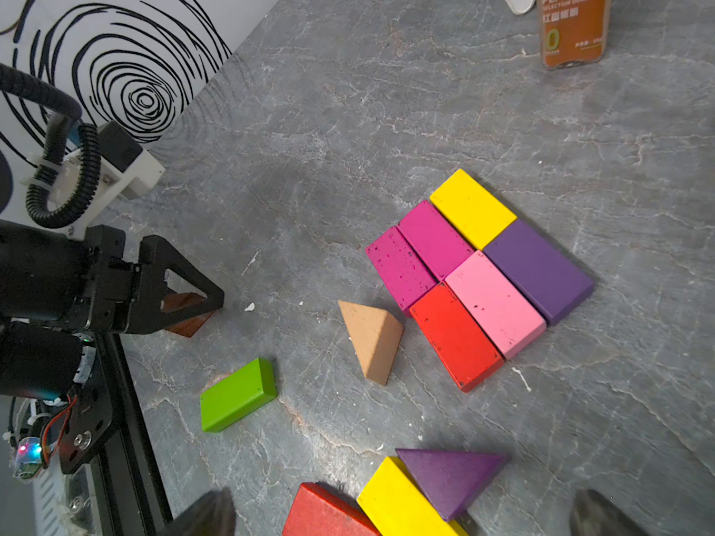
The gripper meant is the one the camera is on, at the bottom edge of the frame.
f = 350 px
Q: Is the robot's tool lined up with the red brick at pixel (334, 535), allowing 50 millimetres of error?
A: No
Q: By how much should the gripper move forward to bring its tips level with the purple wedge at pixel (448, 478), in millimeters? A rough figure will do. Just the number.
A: 58
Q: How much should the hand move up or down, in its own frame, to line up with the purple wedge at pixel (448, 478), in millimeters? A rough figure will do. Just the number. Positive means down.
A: 60
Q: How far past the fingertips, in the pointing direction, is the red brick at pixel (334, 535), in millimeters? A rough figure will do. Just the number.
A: 62
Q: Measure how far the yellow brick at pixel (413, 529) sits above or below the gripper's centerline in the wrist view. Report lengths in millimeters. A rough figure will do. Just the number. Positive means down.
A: 92
